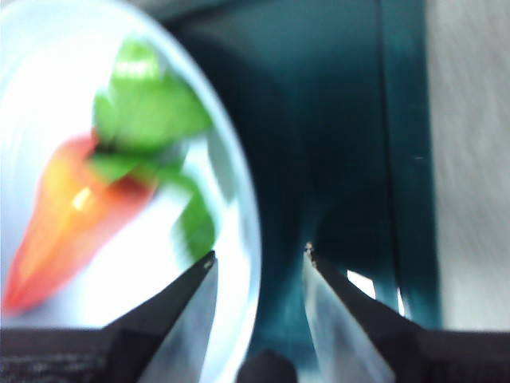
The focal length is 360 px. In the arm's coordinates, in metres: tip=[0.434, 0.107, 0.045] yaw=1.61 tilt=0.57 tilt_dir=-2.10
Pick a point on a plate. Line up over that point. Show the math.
Plate: pixel (240, 240)
Going straight down, the gripper lands at: (291, 261)
Gap right in the image ≈ -0.021 m
Gap up in the image ≈ 0.007 m
Image right, in the arm's axes = (cos(yaw), sin(yaw)) = (cos(1.61), sin(1.61)) = (-0.039, 0.999)
Image up, in the arm's axes = (-sin(yaw), cos(yaw)) = (-0.999, -0.039)
Move = gap right × image right + gap up × image up = -0.021 × (-0.039, 0.999) + 0.007 × (-0.999, -0.039) = (-0.006, -0.021) m
New position = tip + move = (0.434, 0.107) + (-0.006, -0.021) = (0.428, 0.086) m
Length of the move = √((-0.006)² + (-0.021)²) = 0.022 m
Lined up before moving (within 0.02 m)? 0.022 ≥ 0.02, so no
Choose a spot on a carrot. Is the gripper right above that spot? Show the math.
Carrot: pixel (68, 219)
Going straight down, the gripper lands at: (291, 261)
Gap right in the image ≈ -0.073 m
Gap up in the image ≈ 0.016 m
Image right, in the arm's axes = (cos(yaw), sin(yaw)) = (cos(1.61), sin(1.61)) = (-0.039, 0.999)
Image up, in the arm's axes = (-sin(yaw), cos(yaw)) = (-0.999, -0.039)
Move = gap right × image right + gap up × image up = -0.073 × (-0.039, 0.999) + 0.016 × (-0.999, -0.039) = (-0.013, -0.074) m
New position = tip + move = (0.434, 0.107) + (-0.013, -0.074) = (0.421, 0.033) m
Length of the move = √((-0.013)² + (-0.074)²) = 0.075 m
Lined up (within 0.02 m)? 0.075 ≥ 0.02, so no
